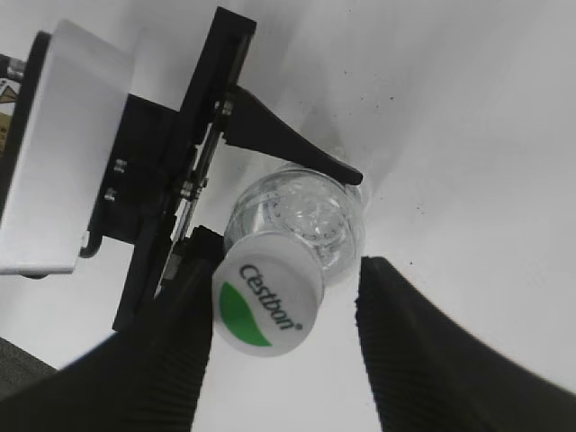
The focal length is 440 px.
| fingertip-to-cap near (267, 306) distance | 1cm |
